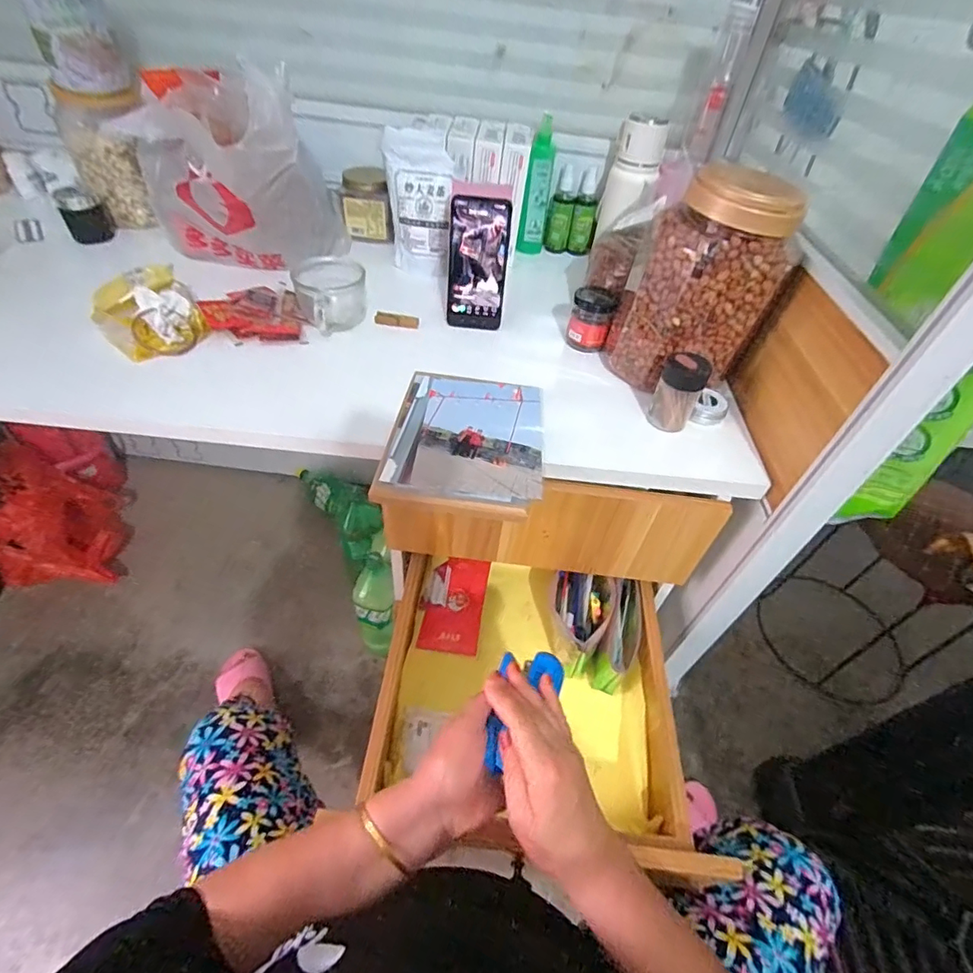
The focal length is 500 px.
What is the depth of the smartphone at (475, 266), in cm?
67.3
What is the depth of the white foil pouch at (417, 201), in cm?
77.3
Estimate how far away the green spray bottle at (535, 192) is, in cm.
84.9
